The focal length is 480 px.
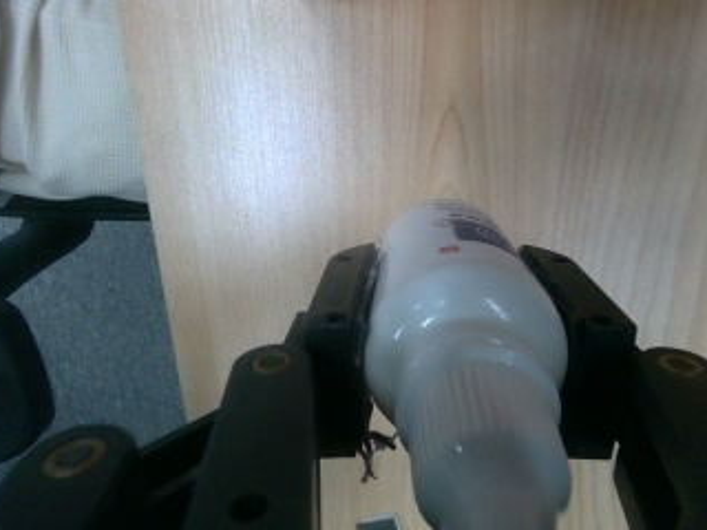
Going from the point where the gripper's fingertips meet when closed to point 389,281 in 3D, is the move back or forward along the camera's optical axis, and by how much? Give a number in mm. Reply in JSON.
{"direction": "back", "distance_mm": 29}

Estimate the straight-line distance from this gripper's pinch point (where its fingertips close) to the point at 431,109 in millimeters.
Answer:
100

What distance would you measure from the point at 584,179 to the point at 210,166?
15.2cm

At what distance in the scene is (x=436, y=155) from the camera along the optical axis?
0.623ft

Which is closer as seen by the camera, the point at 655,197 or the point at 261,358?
the point at 261,358

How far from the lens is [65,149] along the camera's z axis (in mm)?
251

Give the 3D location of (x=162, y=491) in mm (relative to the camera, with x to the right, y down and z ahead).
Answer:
(-25, 30, 66)

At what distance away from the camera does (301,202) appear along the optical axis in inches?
7.94

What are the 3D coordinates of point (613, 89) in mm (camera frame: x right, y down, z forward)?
(99, -67, 174)

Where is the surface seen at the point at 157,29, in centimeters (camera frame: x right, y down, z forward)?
(-7.3, -8.8, 18.6)

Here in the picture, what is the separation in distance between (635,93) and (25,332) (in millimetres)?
290

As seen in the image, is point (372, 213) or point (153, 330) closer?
point (372, 213)

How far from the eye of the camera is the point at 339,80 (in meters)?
0.18

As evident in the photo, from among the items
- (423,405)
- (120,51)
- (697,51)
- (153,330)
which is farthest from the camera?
(153,330)

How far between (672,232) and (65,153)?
28.7 centimetres

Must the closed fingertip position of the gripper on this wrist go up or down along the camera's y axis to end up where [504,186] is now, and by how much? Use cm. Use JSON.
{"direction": "up", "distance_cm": 3.8}

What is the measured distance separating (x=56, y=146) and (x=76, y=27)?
0.06 m

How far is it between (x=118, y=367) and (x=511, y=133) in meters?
1.00

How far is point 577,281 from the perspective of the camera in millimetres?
85

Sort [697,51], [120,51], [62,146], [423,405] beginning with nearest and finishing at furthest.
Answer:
[423,405] < [697,51] < [120,51] < [62,146]

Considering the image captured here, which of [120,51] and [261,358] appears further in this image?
[120,51]

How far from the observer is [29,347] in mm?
245

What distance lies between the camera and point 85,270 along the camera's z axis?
36.74 inches

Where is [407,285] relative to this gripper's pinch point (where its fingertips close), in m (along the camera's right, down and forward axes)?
(-0.011, -0.003, -0.035)

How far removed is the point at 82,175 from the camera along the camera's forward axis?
26.1 cm

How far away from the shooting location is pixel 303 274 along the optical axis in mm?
212

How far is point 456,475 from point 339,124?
0.16 metres
